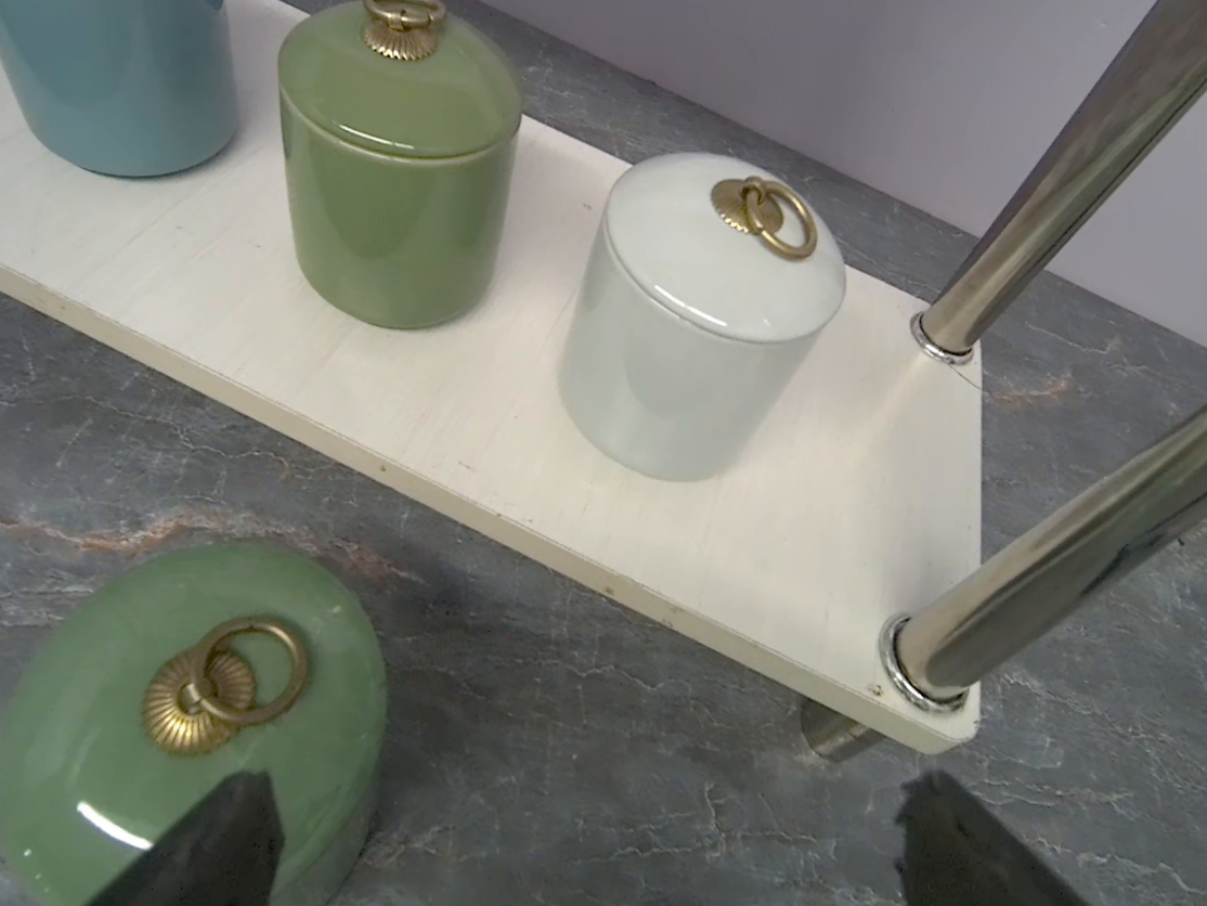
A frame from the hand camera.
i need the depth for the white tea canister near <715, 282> Approximately 19.9 cm.
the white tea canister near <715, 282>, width Approximately 6.8 cm.
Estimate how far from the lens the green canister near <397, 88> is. Approximately 21.4 cm.
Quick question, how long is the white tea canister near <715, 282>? Approximately 9.8 cm.
